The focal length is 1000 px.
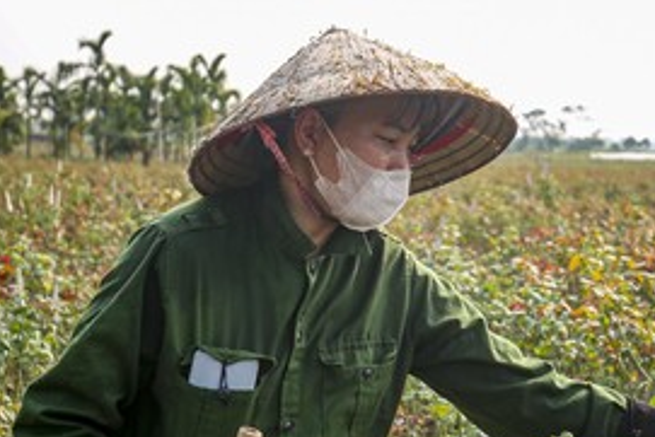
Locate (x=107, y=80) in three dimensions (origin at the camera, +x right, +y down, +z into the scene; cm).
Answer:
(-873, -555, 4267)

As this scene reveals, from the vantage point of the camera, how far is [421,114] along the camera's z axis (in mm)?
2066

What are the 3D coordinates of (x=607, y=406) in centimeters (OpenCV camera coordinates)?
(56, 38, 195)

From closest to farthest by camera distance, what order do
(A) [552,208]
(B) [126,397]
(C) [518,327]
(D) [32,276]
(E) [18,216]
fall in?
(B) [126,397]
(C) [518,327]
(D) [32,276]
(E) [18,216]
(A) [552,208]

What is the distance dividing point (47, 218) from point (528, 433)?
827 cm

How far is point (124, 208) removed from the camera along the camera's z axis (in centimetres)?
1049

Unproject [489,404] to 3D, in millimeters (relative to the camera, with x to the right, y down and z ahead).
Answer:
(325, 376, 1984)

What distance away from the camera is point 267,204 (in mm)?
1876

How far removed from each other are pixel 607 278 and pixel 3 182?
14.3 m

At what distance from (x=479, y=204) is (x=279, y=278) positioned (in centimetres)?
956

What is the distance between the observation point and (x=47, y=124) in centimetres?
4468

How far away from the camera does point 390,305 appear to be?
192 cm

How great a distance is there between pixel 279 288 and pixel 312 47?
19.3 inches

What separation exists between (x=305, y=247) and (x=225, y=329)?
211 millimetres

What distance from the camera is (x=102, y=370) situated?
165 centimetres

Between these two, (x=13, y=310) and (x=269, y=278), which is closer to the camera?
(x=269, y=278)

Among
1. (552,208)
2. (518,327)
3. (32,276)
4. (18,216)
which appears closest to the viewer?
(518,327)

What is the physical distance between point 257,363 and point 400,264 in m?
0.40

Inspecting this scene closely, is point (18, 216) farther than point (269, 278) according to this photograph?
Yes

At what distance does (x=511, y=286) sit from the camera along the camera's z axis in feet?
14.5

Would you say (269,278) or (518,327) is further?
(518,327)

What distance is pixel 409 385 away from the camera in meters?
3.48

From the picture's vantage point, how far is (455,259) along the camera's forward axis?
4.25 metres
